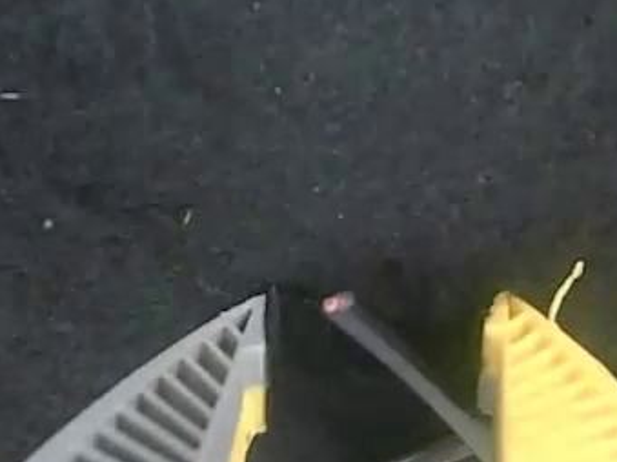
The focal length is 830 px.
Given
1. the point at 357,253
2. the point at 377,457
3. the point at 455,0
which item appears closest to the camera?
the point at 455,0

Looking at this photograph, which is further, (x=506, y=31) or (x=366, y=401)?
(x=366, y=401)

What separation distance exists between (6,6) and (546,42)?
0.219ft

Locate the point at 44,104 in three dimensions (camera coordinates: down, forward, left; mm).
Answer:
(-17, 112, 35)

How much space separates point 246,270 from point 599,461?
58mm

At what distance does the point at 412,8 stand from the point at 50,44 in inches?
1.81

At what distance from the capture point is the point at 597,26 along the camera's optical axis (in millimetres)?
98

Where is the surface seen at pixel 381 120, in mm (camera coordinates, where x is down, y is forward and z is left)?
(-15, 108, -10)

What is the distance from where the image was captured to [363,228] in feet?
0.389

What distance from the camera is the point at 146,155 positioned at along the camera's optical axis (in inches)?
4.52

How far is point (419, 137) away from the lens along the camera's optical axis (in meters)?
0.109

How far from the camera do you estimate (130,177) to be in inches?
4.61

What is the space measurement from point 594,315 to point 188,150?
65 mm

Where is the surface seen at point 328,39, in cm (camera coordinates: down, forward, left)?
(-2.4, 10.2, -0.2)

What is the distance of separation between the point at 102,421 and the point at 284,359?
0.041 meters

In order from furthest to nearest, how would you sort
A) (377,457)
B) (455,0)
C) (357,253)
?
(377,457), (357,253), (455,0)

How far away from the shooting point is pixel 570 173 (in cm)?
11.0

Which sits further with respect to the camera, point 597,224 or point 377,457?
point 377,457

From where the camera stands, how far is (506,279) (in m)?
0.121

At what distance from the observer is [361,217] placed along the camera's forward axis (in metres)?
0.117

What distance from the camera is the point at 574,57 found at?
10.1 centimetres
